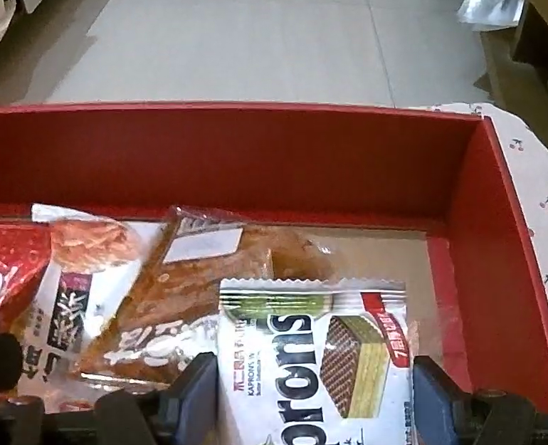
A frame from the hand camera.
At which pixel can you see the red box, and how far away, in m? Answer: (207, 169), 0.252 meters
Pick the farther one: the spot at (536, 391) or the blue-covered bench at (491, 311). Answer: I can't spot any blue-covered bench.
what depth is the spot at (114, 394) at Answer: 0.092 meters.
What is the distance between the camera and the spot at (462, 315)? Answer: 0.226 meters.
For the spot at (371, 329) and the white packet at (86, 290), whose distance to the camera is larger? Answer: The white packet at (86, 290).
